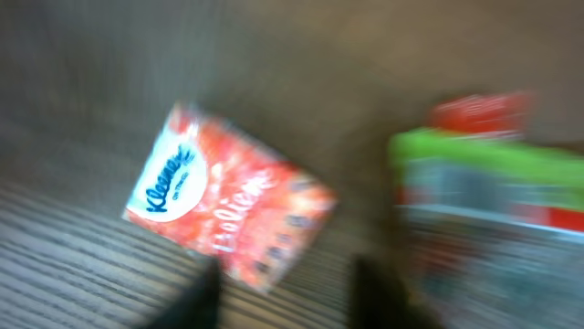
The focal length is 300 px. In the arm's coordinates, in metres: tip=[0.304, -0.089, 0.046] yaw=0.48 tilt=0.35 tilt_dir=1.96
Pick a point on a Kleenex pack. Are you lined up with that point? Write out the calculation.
Kleenex pack: pixel (228, 206)
Spot straight below the gripper: (288, 236)
Error right in the picture ~ -0.025 m
Error up in the picture ~ 0.013 m
Picture right, in the arm's axes = (cos(yaw), sin(yaw)) = (cos(0.48), sin(0.48)) = (0.887, 0.462)
Picture up, in the arm's axes = (-sin(yaw), cos(yaw)) = (-0.462, 0.887)
Move = error right * picture right + error up * picture up = -0.025 * (0.887, 0.462) + 0.013 * (-0.462, 0.887) = (-0.028, 0.000) m
Goal = tip + move = (0.304, -0.089) + (-0.028, 0.000) = (0.276, -0.089) m
Distance to move = sqrt((-0.028)**2 + 0.000**2) = 0.028 m
Lined up (within 0.02 m)? 0.028 >= 0.02, so no
